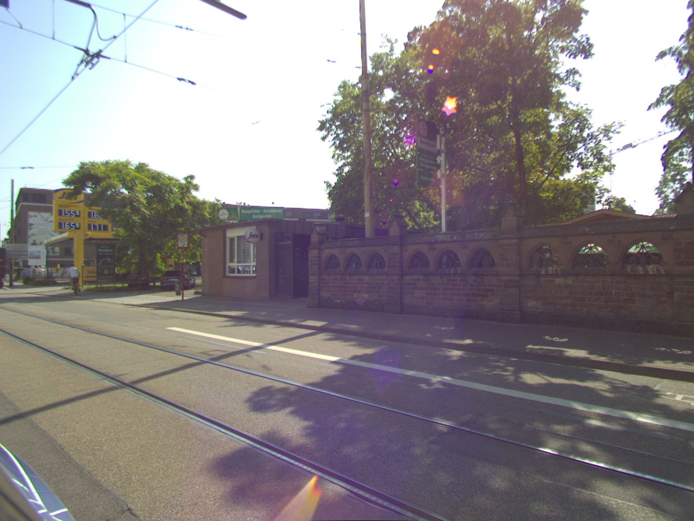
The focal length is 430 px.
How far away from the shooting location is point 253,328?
11.7 metres

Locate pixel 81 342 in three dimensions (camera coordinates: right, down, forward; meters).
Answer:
(-5.60, 1.68, 9.42)

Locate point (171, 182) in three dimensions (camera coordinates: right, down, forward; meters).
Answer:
(-12.28, -5.31, 30.87)

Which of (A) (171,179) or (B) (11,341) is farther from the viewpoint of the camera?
(A) (171,179)

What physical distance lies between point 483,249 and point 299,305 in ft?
25.1

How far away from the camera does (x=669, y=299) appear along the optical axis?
813 centimetres

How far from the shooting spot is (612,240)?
28.9 feet

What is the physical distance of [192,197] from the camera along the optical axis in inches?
1339

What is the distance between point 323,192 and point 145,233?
1242 centimetres

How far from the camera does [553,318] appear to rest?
9.50 metres

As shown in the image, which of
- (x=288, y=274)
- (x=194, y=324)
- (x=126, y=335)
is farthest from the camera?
(x=288, y=274)

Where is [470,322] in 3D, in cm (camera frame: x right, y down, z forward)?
(307, 148, 1056)

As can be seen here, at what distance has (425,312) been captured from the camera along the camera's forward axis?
1182 centimetres

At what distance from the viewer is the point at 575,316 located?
919 centimetres

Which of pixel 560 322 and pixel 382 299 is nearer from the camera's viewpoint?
pixel 560 322

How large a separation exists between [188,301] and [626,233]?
60.7ft

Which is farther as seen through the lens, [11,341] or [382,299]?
[382,299]

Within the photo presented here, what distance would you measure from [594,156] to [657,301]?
563cm

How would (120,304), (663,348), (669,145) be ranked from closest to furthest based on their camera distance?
(663,348), (669,145), (120,304)

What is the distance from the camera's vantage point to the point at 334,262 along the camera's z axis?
14655 mm

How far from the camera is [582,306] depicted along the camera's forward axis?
9154 millimetres

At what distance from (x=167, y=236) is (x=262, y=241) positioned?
45.6 feet

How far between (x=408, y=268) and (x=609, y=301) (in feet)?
17.2
